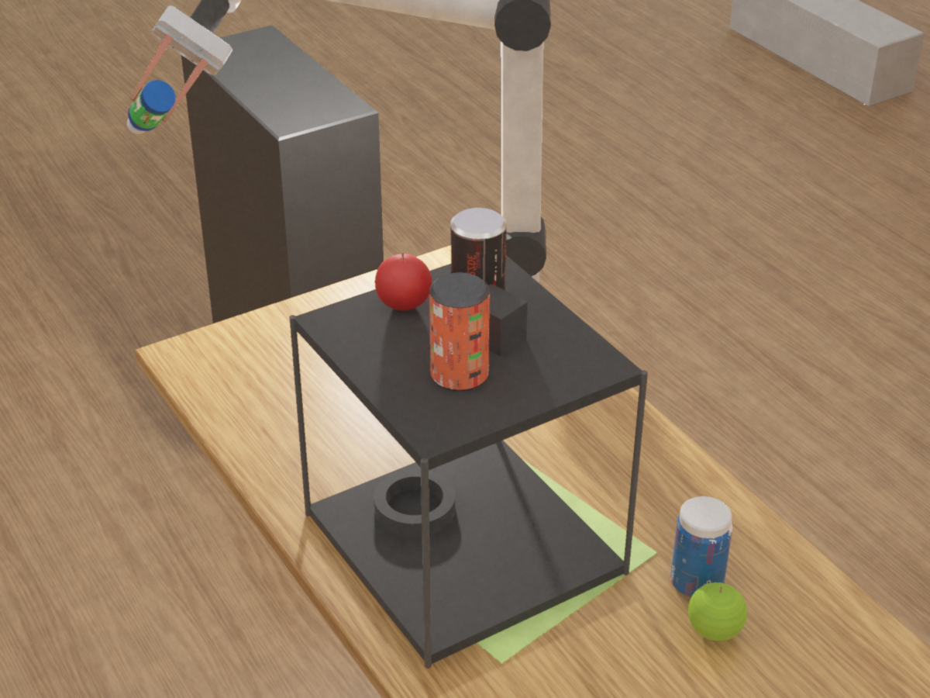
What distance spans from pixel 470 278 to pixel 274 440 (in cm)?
58.3

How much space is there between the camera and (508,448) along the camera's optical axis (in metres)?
2.10

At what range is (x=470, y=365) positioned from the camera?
1.69 metres

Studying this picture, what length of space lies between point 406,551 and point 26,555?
155.7cm

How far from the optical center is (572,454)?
2.12 meters

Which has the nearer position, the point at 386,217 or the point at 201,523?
the point at 201,523

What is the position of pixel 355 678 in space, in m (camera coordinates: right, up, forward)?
(-0.214, -0.644, 2.954)

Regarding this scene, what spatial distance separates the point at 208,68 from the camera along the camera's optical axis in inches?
87.88

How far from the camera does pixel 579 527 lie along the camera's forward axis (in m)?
1.98

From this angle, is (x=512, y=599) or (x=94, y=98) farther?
(x=94, y=98)

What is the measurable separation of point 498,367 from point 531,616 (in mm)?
336

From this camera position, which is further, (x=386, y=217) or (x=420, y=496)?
(x=386, y=217)

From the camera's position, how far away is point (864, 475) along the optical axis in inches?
135.41

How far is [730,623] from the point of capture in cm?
180.4

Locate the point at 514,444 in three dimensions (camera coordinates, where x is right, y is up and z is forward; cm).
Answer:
(7.0, -13.5, 213.9)

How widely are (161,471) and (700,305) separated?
1.47 meters

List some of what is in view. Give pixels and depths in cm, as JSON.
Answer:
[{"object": "can", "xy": [459, 331], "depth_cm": 165.7}, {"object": "bottle", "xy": [150, 106], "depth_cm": 211.0}]

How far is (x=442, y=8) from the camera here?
2.10m
